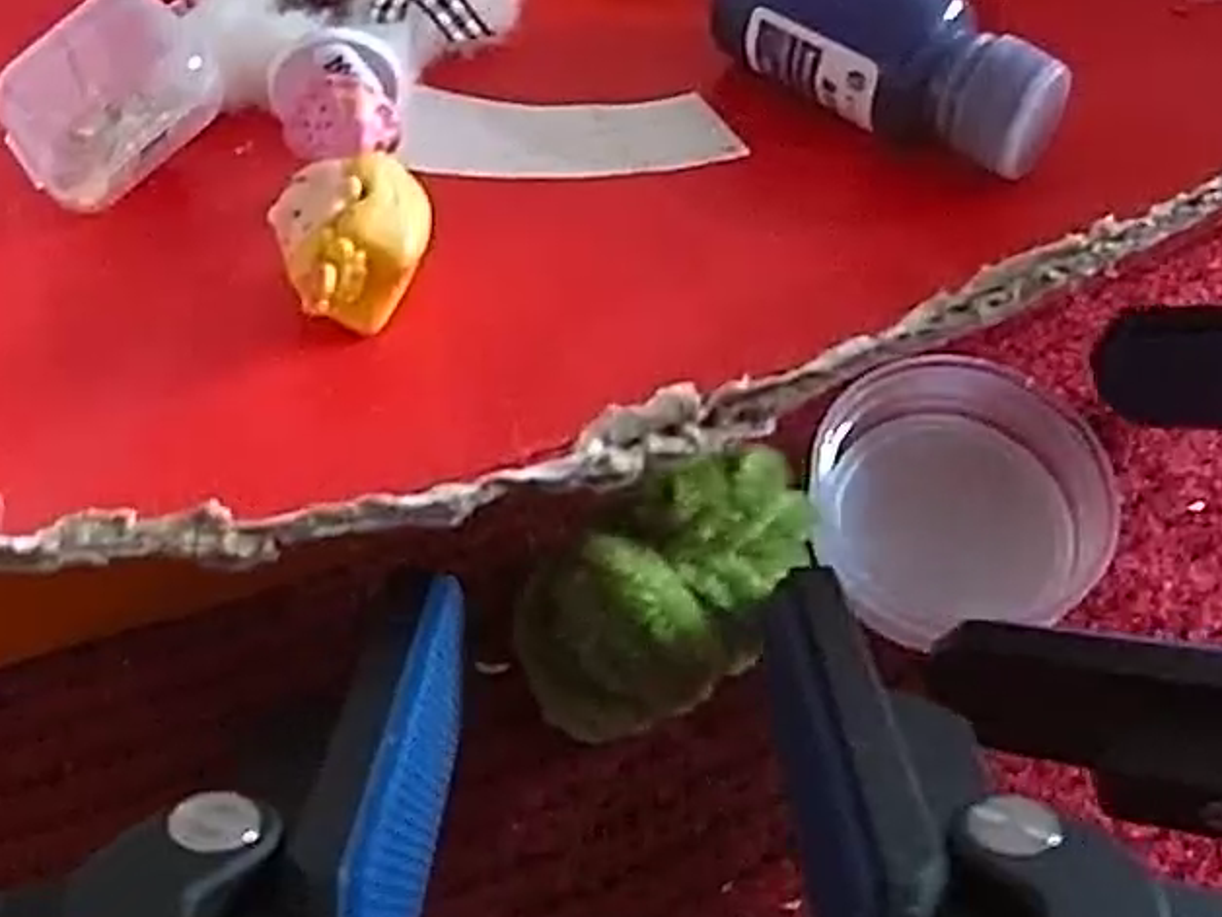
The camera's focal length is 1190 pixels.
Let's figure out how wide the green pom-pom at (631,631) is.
About 0.020 metres.

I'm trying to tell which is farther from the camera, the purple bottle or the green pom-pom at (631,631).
The purple bottle.

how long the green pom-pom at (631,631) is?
About 0.037 metres.

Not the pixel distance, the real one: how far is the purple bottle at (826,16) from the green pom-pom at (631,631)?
About 0.108 metres.

